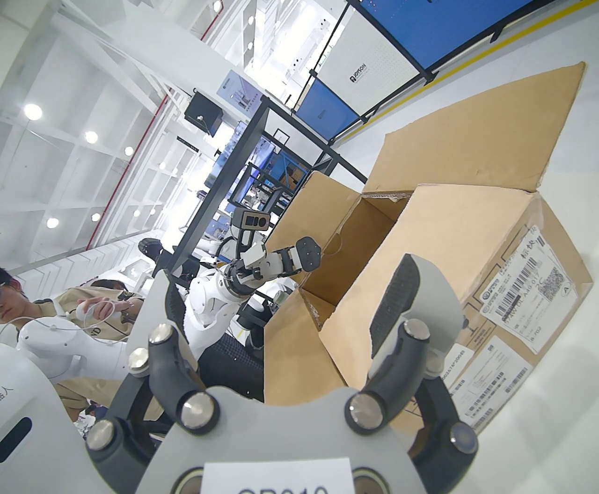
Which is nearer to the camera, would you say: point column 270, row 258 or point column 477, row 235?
point column 477, row 235
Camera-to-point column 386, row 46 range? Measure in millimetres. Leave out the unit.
2289
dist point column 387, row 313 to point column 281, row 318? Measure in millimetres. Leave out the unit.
386
